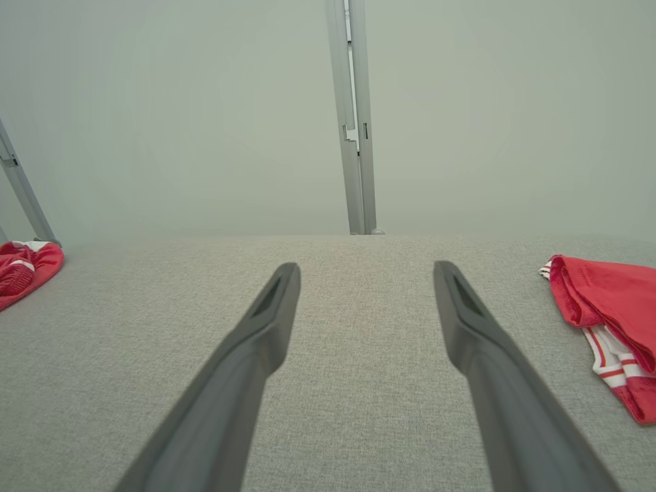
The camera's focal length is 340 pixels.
From where the picture was taken, the surface at (213,332) is about 0.347 meters away.
The camera sees the surface at (326,281) at a depth of 0.405 meters.
From the viewpoint of this photo, the surface at (411,122) is 0.738 meters away.
Relative to the camera, the surface at (134,234) is deeper than the surface at (190,111) by 0.216 meters.
In the comparison between the surface at (227,272) and the surface at (369,310), the closer to the camera is the surface at (369,310).
The real-world distance between the surface at (227,272) and the surface at (190,111) is approximately 0.569 meters.
The distance of the surface at (411,122) from the surface at (134,234) is about 0.867 meters.
